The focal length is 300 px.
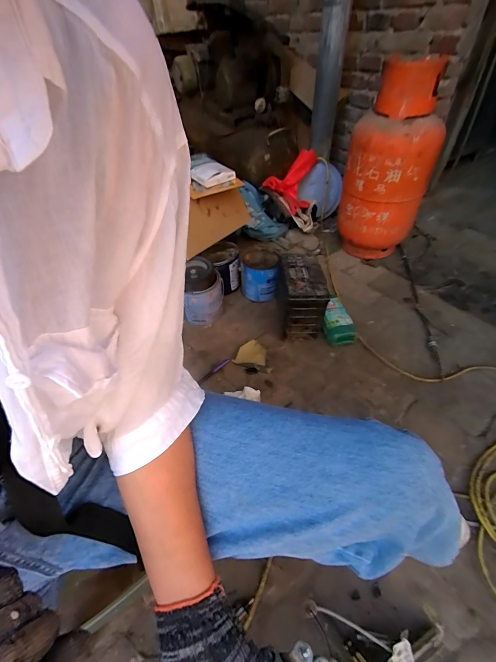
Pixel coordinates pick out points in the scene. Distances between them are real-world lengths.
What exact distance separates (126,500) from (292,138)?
168.9 centimetres

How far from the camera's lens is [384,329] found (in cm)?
107.4

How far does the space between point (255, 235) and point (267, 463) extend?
4.083 feet

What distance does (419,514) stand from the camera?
27.8cm

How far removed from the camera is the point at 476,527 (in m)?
0.649

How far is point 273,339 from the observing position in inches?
42.15

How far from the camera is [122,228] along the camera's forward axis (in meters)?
0.194

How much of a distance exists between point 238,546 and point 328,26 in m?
1.752

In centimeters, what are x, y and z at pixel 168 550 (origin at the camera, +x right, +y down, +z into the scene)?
(-7.5, 20.5, 28.5)

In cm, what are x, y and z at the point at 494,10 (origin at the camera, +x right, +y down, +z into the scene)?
(99.7, -129.9, 123.3)

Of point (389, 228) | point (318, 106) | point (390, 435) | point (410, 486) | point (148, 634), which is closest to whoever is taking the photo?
point (410, 486)

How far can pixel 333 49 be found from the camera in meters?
1.271

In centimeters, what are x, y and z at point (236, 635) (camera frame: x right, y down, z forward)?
(-1.1, 27.1, 27.2)

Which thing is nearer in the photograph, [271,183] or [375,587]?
[375,587]

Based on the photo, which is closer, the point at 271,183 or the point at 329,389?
the point at 329,389

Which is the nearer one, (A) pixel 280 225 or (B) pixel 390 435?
(B) pixel 390 435

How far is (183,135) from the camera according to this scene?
223 millimetres

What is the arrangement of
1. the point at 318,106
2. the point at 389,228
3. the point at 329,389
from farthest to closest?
the point at 318,106, the point at 389,228, the point at 329,389

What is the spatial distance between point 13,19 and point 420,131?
1.258 meters

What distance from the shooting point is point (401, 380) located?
0.924m

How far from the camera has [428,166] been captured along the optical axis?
3.671 ft

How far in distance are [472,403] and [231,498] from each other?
0.841 meters

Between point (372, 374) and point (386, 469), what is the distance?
0.709m
